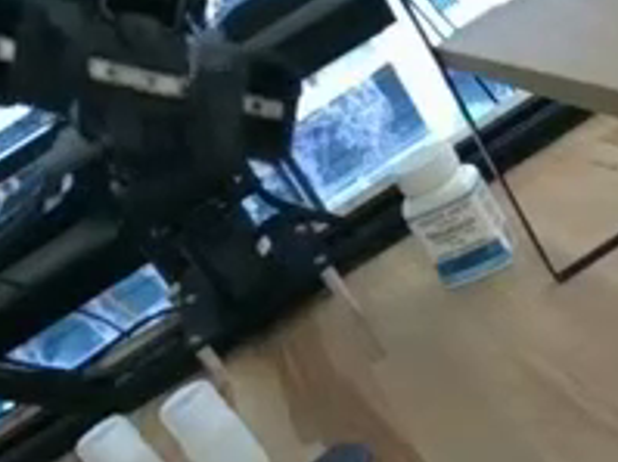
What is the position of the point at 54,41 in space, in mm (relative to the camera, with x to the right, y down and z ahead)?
(-129, -97, 557)

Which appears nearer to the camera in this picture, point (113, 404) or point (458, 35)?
point (458, 35)

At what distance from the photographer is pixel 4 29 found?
0.56 meters

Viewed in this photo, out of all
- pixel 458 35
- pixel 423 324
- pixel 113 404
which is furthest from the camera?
pixel 113 404

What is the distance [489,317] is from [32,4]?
0.29 metres

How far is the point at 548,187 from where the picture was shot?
64.4cm

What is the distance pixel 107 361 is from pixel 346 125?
2.13 meters

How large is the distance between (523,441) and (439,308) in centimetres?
17.1

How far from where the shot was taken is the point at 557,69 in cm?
33.2

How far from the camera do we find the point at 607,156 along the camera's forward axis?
0.64 metres

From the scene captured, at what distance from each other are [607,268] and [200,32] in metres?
0.27

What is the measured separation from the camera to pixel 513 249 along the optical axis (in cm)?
60.0

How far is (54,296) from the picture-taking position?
108.9 cm

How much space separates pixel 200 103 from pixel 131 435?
0.638ft

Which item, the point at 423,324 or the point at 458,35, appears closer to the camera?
the point at 458,35

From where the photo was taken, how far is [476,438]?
439mm

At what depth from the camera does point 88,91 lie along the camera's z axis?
22.64 inches

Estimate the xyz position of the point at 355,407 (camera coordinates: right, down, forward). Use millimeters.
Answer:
(26, 94, 529)

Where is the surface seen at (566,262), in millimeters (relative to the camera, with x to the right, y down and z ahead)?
(142, 17, 540)

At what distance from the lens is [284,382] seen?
609mm

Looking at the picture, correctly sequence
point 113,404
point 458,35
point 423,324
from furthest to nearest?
point 113,404 > point 423,324 > point 458,35

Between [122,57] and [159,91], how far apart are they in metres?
0.03
